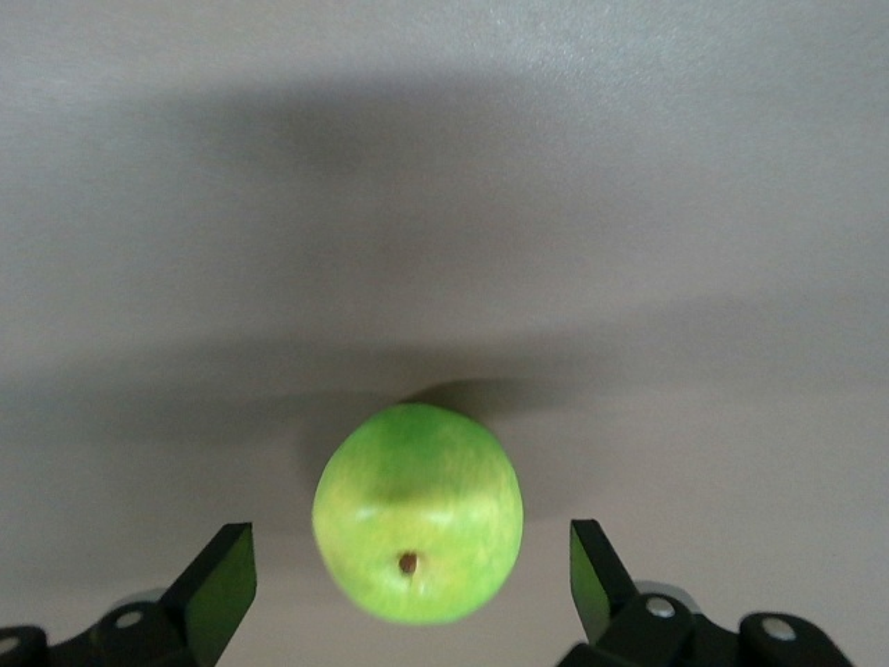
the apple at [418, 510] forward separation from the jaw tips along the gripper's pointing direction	2 centimetres
